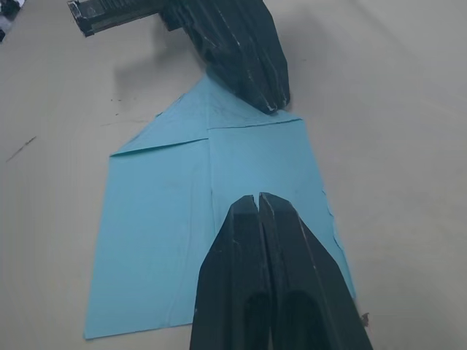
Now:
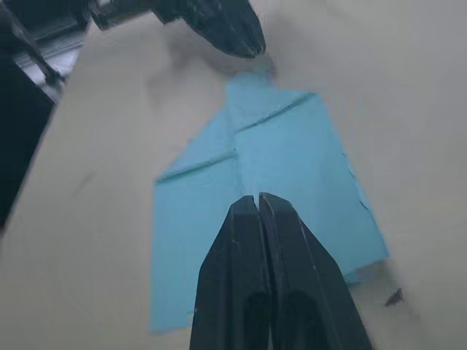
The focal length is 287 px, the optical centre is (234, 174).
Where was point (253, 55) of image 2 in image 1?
moved
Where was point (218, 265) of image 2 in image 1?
on the gripper
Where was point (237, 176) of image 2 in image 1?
[222, 179]
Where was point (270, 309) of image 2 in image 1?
on the gripper
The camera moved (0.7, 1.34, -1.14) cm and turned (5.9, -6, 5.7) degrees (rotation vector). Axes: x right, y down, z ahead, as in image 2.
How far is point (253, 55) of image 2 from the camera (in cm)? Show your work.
Same point in image 1: it moved, so can't triangulate
Depth by eye ≈ 15.9 cm
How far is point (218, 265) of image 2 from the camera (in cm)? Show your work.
Same point in image 1: it moves with the camera, so can't triangulate
Depth by eye ≈ 6.4 cm
